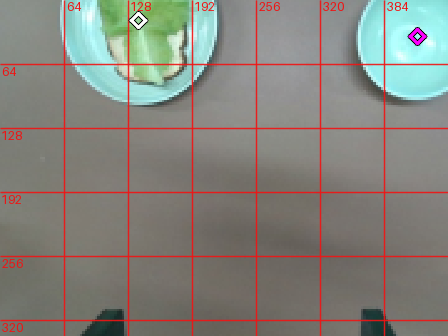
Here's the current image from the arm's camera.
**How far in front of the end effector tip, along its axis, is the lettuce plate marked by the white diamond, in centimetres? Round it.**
33

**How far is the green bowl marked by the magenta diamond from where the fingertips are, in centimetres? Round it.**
43

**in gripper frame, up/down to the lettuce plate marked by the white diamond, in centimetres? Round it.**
21 up

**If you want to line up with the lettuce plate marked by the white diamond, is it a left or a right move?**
left

